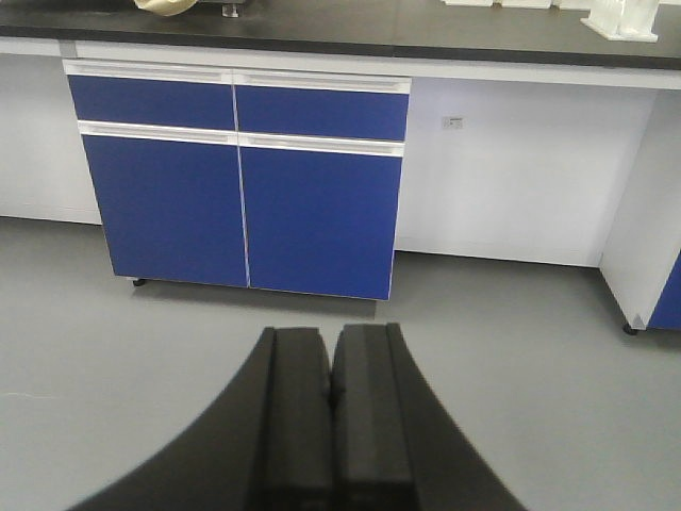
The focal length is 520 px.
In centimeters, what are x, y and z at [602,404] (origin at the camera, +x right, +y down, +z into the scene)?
(63.7, 39.8, 123.8)

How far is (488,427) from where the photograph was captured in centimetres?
117.2

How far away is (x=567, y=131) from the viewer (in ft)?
4.785

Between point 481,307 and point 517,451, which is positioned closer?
point 517,451

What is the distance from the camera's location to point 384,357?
9.9cm

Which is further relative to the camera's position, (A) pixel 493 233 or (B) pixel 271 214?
(A) pixel 493 233

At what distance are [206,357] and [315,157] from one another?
1.892ft

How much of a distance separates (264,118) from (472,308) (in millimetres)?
807

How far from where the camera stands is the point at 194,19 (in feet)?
4.010

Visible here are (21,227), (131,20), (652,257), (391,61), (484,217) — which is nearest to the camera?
(391,61)

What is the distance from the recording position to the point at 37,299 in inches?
59.73

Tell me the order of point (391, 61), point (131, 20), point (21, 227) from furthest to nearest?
point (21, 227) > point (131, 20) > point (391, 61)

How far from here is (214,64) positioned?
1.131 m

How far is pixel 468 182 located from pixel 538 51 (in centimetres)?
58.2

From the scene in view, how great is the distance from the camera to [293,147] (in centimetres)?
121.6

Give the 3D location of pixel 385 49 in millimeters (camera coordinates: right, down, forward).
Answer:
(113, -371, 1062)

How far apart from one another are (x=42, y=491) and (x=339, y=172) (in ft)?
2.935

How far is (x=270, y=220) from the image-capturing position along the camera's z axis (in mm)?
1326

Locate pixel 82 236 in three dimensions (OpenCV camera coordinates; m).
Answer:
(-0.841, 0.011, 1.796)

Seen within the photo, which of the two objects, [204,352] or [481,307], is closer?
[204,352]

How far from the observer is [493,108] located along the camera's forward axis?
145.1cm

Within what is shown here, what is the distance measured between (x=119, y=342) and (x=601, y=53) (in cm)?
129.4

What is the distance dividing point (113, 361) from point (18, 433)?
0.250 metres
